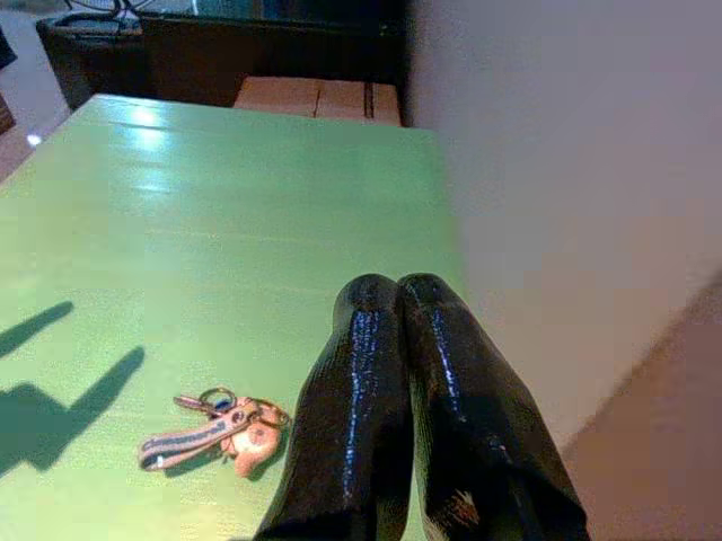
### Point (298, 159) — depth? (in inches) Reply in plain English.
Point (298, 159) has a depth from the camera of 21.2 inches.

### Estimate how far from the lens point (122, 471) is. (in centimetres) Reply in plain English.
In this image, the depth of point (122, 471) is roughly 27.7 centimetres.

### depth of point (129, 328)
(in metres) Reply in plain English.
Point (129, 328) appears at a camera distance of 0.349 metres.

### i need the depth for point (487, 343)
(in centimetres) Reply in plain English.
Looking through the camera, point (487, 343) is about 7.3 centimetres away.

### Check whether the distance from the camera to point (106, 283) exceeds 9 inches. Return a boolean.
True

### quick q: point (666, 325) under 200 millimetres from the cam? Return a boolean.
True

